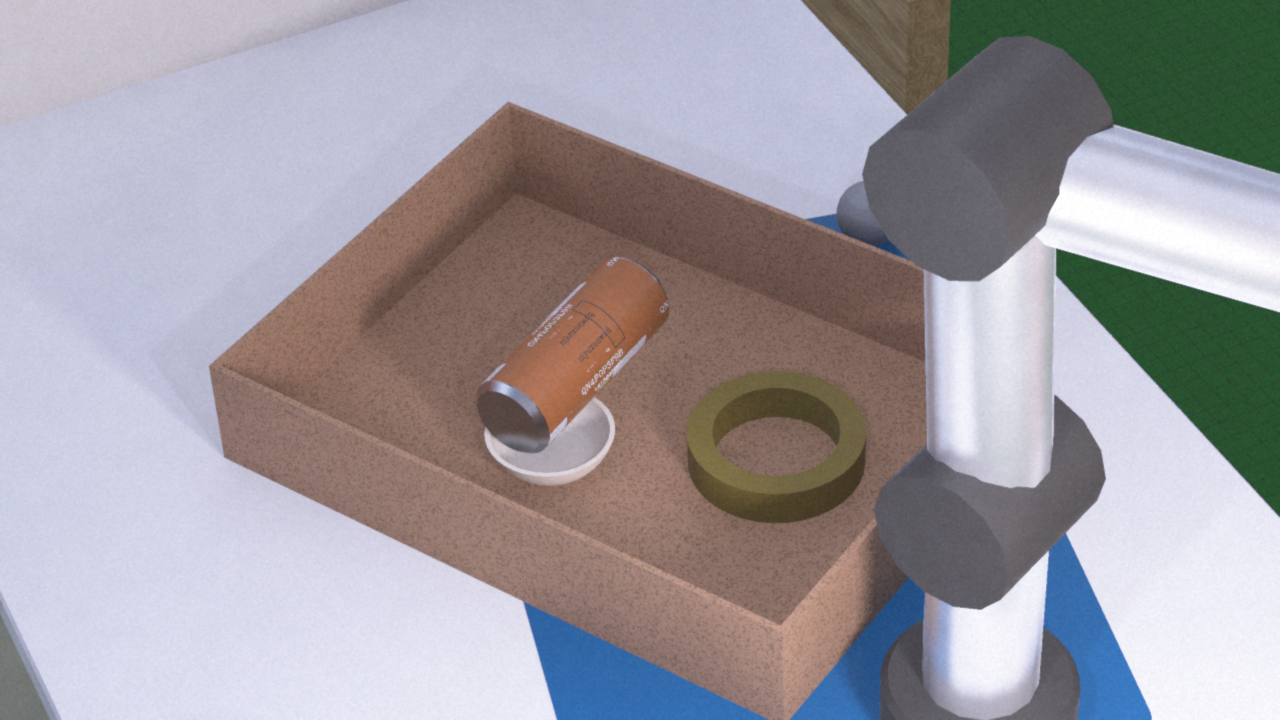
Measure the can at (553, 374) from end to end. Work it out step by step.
Actual span ≈ 14.0 cm
Edge pixels: (494, 435), (653, 274)
Apparent span = sqrt((653 - 494)^2 + (435 - 274)^2) = 226 px
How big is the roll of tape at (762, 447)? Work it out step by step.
Actual span ≈ 10.5 cm
Edge pixels: (687, 447), (865, 447)
Apparent span = 865 - 687 = 178 px
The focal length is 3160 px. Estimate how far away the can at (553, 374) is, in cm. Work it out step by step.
Distance = focal length * actual span / apparent span = 3160 * 14.0 / 226 = 195.8 cm
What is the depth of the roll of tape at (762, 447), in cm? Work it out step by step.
Distance = focal length * actual span / apparent span = 3160 * 10.5 / 178 = 186.4 cm
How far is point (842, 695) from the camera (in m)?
1.755
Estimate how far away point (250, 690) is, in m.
1.773
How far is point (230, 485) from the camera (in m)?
1.897
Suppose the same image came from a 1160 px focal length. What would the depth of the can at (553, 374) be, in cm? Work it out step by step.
Distance = focal length * actual span / apparent span = 1160 * 14.0 / 226 = 71.9 cm
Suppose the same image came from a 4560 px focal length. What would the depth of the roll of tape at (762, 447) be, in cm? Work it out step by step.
Distance = focal length * actual span / apparent span = 4560 * 10.5 / 178 = 269.0 cm
